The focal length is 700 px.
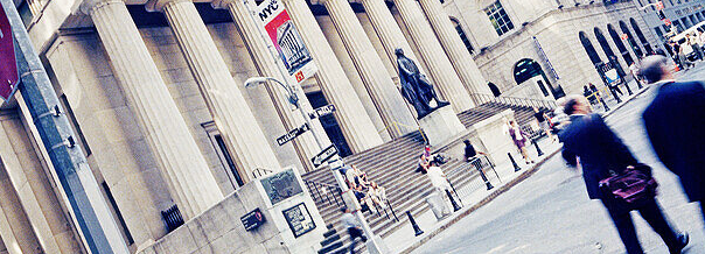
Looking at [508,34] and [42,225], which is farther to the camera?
[508,34]

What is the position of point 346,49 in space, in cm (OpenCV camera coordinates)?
(-32, -436, 3946)

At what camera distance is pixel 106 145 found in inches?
1145

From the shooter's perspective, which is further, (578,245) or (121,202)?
(121,202)

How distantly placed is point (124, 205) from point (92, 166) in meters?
3.16

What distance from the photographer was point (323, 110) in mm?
23328

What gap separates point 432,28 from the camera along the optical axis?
4574 cm

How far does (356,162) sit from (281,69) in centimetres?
758

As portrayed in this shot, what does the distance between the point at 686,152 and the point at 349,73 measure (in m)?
34.6

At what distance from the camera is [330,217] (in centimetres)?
2322

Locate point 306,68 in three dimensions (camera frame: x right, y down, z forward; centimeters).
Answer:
(-126, -164, 1958)

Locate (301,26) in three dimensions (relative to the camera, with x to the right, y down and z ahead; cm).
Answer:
(-242, -489, 3411)

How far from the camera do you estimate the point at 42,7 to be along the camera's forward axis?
28.7m

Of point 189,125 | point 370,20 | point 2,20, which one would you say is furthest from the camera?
point 370,20

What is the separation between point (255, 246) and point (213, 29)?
56.7 ft

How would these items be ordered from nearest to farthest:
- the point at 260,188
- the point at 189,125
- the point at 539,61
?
the point at 260,188 → the point at 189,125 → the point at 539,61

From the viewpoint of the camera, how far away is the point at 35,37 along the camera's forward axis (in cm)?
2962

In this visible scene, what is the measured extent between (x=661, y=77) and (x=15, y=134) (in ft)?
110

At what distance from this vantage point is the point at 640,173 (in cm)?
573

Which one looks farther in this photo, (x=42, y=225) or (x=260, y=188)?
(x=42, y=225)

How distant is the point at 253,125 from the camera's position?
28.1 meters

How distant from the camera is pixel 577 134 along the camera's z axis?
20.0ft

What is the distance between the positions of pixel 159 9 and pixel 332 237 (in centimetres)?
1498
